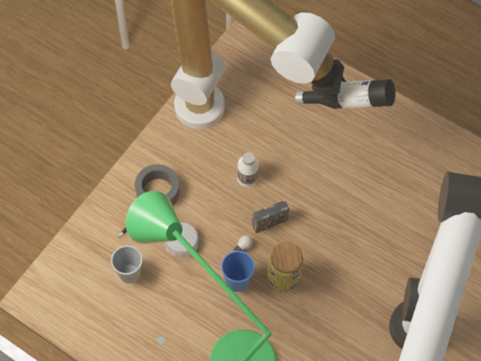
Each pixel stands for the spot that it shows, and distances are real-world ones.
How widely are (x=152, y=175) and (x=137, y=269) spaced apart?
287 mm

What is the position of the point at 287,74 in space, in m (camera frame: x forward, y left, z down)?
(2.015, -0.100, -0.224)

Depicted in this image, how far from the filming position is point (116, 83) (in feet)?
11.070

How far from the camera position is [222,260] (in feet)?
7.303

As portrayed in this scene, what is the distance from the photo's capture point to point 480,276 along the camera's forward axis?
91.51 inches

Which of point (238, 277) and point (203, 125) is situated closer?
point (238, 277)

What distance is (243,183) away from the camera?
240.6 cm

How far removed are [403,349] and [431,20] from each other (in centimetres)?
203.1

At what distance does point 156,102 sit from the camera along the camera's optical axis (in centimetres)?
334.0

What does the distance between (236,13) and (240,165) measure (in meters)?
0.484

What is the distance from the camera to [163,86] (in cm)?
337.2

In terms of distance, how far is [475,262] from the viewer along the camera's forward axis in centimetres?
234.1

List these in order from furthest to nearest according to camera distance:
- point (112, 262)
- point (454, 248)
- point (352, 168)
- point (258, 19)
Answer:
1. point (352, 168)
2. point (112, 262)
3. point (258, 19)
4. point (454, 248)

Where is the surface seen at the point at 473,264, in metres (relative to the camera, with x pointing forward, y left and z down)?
(2.339, -0.574, 0.206)

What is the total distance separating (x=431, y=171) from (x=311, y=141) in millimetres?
318

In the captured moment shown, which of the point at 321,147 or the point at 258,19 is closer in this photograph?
the point at 258,19

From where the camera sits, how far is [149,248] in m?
2.341
